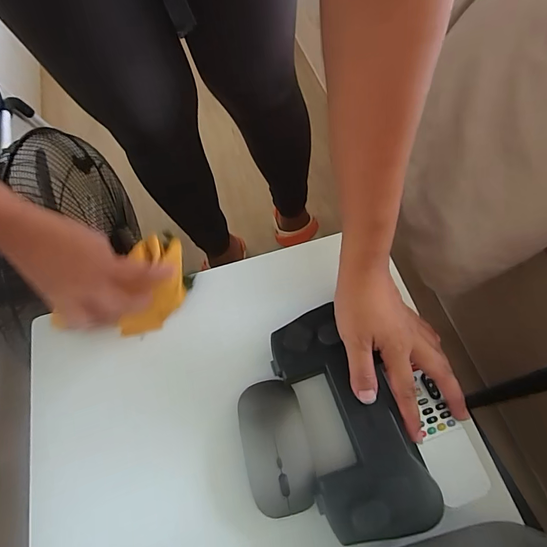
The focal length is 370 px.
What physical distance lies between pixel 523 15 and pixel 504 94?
0.236ft

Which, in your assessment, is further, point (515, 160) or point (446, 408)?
point (515, 160)

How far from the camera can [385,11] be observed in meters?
0.224

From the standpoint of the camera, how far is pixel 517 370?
1.706 ft

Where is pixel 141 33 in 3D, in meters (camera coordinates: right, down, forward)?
(-0.140, -0.253, 0.398)

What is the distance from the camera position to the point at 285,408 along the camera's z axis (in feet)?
1.115

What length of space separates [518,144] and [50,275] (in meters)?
0.465

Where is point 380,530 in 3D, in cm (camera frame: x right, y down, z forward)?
(7.8, 18.7, 27.0)

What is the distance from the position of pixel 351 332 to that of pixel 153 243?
0.776ft

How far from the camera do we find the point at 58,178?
0.604m

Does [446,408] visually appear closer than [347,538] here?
No

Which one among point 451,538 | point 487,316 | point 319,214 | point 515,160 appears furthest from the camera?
point 319,214

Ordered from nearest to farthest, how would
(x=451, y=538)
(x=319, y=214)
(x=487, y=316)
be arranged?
1. (x=451, y=538)
2. (x=487, y=316)
3. (x=319, y=214)

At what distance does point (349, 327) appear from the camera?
1.012ft

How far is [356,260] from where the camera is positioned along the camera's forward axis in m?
0.304

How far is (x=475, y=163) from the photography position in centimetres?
40.1

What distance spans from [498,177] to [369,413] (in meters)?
0.276

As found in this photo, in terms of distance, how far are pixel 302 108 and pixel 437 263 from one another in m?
0.335

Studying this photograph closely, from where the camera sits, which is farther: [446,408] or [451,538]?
[446,408]

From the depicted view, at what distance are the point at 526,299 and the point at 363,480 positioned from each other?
15.08 inches

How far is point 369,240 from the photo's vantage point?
29.6cm

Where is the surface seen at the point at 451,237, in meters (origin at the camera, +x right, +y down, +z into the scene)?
(0.210, -0.043, 0.439)

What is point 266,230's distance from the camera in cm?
95.1
